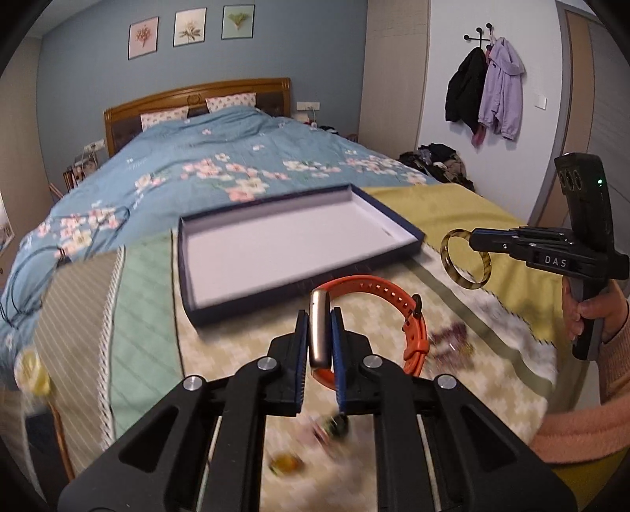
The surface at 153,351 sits 0.18 m from the camera.
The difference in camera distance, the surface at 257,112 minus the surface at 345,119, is -0.75 m.
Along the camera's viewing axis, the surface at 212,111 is 1.66 m out.
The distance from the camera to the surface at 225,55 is 1.54 m.
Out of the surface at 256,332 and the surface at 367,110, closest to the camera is the surface at 256,332.
